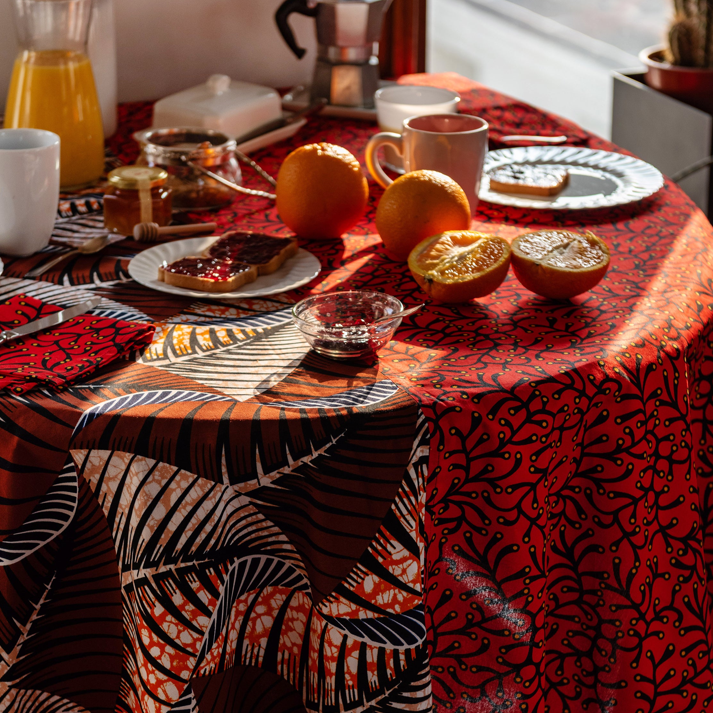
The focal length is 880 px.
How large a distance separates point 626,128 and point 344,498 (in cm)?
207

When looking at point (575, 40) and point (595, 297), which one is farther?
point (575, 40)

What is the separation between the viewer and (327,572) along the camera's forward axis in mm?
707

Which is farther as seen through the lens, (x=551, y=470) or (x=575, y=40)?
(x=575, y=40)

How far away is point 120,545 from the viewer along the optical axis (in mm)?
718

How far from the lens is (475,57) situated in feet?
15.6

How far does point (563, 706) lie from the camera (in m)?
0.85

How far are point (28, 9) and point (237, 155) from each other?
350mm

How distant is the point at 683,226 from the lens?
1109 millimetres

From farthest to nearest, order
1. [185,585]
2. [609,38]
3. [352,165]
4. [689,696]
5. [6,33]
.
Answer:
[609,38] > [6,33] > [352,165] > [689,696] > [185,585]

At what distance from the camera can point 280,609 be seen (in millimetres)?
753

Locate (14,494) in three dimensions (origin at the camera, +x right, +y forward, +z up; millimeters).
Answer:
(-275, 710, -112)

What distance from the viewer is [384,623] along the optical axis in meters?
0.71

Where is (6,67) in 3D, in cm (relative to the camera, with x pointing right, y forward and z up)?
(-66, 165, 54)

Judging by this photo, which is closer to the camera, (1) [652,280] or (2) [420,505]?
(2) [420,505]

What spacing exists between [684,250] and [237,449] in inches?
24.6

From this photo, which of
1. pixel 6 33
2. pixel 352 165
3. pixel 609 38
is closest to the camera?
pixel 352 165

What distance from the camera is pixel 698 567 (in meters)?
0.84

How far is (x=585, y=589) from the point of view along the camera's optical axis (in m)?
0.82

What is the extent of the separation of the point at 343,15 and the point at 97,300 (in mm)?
874

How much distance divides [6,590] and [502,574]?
0.41m

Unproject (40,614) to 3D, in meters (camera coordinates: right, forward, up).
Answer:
(-0.27, 0.74, -0.22)

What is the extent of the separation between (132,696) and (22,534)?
0.18 meters
